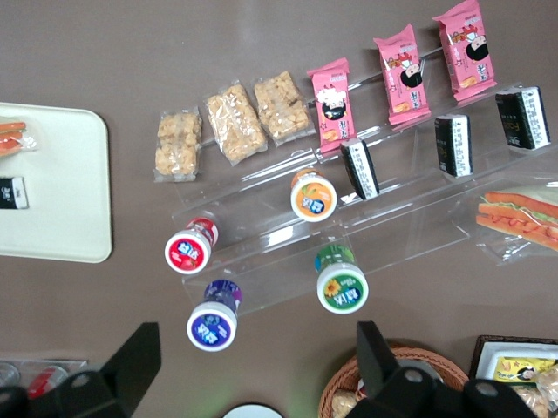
Would you say the green label at <342, 291> is wider than 2 cm?
=> Yep.
Is the blue canister at <212, 322>'s width bigger than 2 cm?
=> Yep.
Give me the direct distance from the blue canister at <212, 322> to the green label at <342, 291>. In centimetres, please. Roughly is fine. Number only.
=> 15
